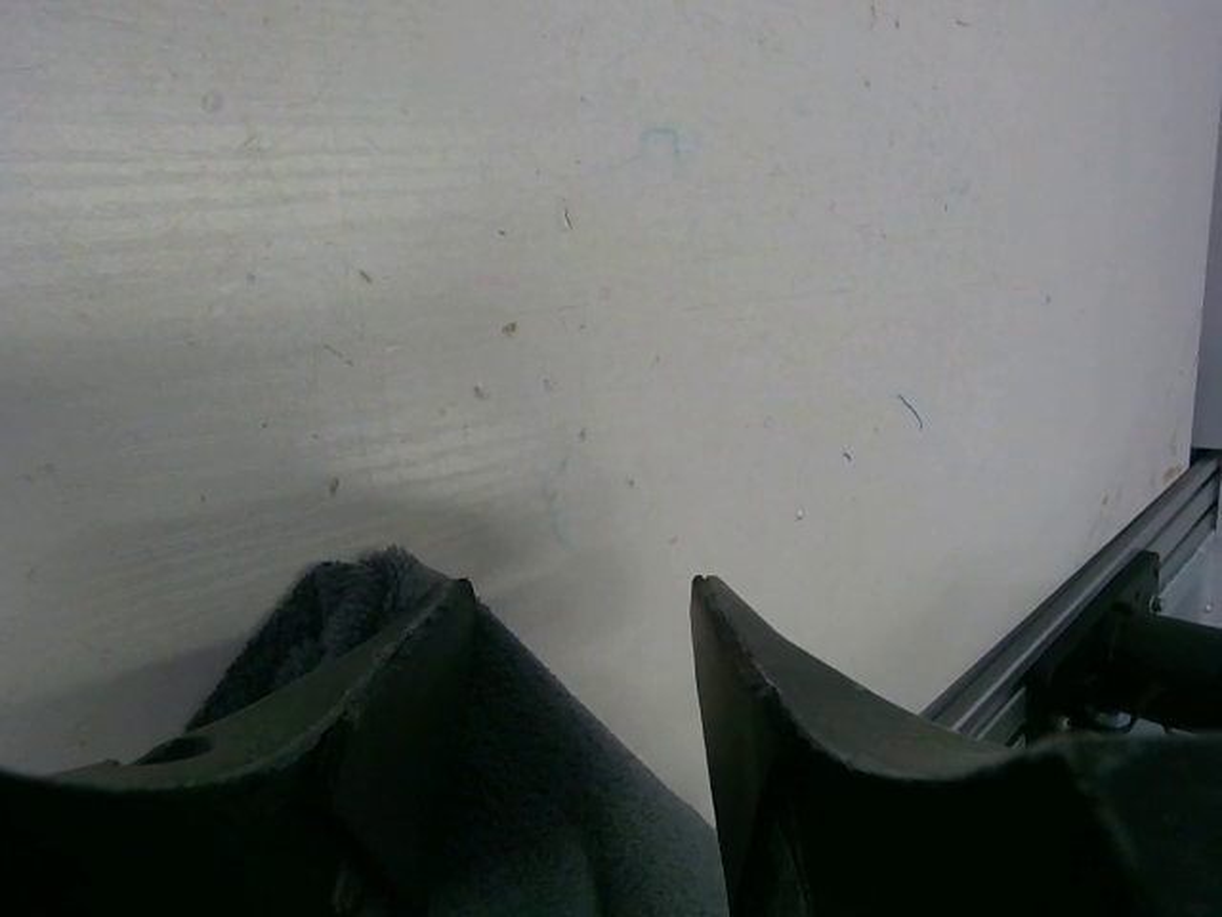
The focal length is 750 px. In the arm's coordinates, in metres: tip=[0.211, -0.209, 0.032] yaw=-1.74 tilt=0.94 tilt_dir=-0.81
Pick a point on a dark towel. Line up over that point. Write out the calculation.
Dark towel: at (562, 826)
Where the gripper would land: (509, 559)
Gap right in the picture ≈ -0.009 m (measured in the arm's xy plane; from this camera angle, the point appears right of the landing spot)
Gap up in the picture ≈ -0.045 m
Picture right, in the arm's axes = (cos(yaw), sin(yaw)) = (cos(-1.74), sin(-1.74)) = (-0.168, -0.986)
Picture up, in the arm's axes = (-sin(yaw), cos(yaw)) = (0.986, -0.168)
Move = gap right · picture right + gap up · picture up = -0.009 · (-0.168, -0.986) + (-0.045) · (0.986, -0.168) = (-0.043, 0.016) m
Goal = tip + move = (0.211, -0.209) + (-0.043, 0.016) = (0.168, -0.193) m
Distance to move = √((-0.043)² + 0.016²) = 0.046 m
Lined up to begin with (within 0.02 m)? 0.046 ≥ 0.02, so no
